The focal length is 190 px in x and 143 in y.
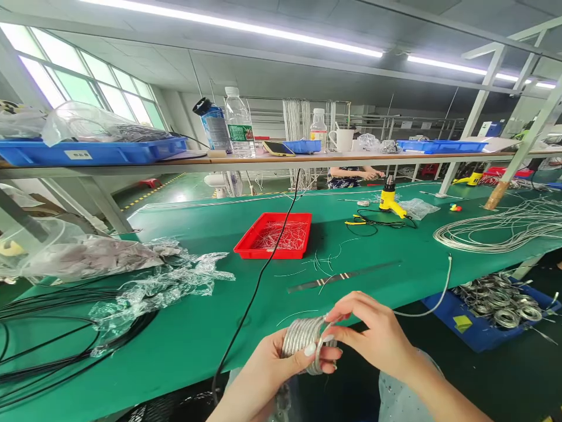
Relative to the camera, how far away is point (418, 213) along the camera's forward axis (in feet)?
3.10

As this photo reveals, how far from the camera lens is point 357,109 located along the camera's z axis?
19.766 feet

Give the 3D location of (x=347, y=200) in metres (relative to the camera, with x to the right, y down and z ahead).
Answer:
(0.449, -0.092, 1.222)

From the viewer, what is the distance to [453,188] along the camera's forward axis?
1579 millimetres

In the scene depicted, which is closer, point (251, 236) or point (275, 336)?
point (275, 336)

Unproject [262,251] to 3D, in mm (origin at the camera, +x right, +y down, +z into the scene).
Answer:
(-60, 193, 717)

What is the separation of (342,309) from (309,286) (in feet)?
1.22

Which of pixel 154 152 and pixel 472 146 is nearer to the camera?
pixel 154 152

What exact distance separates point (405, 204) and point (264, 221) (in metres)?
0.89

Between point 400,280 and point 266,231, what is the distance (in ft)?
1.98

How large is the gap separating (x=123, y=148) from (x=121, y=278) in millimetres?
526

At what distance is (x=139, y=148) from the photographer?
1.629ft

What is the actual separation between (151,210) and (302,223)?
956 mm

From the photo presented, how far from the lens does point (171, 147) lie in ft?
2.18

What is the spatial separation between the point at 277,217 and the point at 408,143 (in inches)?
31.95

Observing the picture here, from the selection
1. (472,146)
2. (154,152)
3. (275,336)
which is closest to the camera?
(275,336)

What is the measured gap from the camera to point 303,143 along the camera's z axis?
2.149 ft

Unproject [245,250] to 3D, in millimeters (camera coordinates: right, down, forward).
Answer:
(-121, 184, 725)

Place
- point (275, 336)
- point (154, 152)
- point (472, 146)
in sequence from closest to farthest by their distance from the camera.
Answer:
point (275, 336)
point (154, 152)
point (472, 146)

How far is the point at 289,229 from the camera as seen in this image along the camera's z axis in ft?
2.98

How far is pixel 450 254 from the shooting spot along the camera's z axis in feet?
1.95

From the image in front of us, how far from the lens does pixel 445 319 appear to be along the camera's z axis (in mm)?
905
